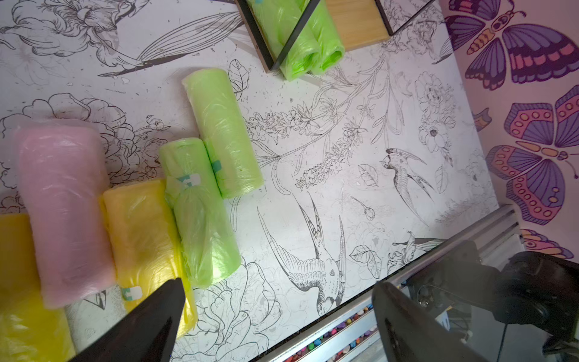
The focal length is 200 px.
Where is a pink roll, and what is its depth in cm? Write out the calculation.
Position in the image: (63, 179)
Opposite edges: (51, 120), (83, 296)
Apparent size = √((83 − 51)² + (296 − 120)²) = 179 px
True size ≈ 13.6 cm
Distance from the camera = focal length × true size ÷ apparent size = 200 × 13.6 ÷ 179 = 15.2 cm
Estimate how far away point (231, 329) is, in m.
0.23
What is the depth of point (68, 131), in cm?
16.8
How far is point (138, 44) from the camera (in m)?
0.24
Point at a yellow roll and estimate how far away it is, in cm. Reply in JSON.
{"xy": [141, 227], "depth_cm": 17.6}
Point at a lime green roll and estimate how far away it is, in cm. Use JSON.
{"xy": [276, 14], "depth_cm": 25.0}
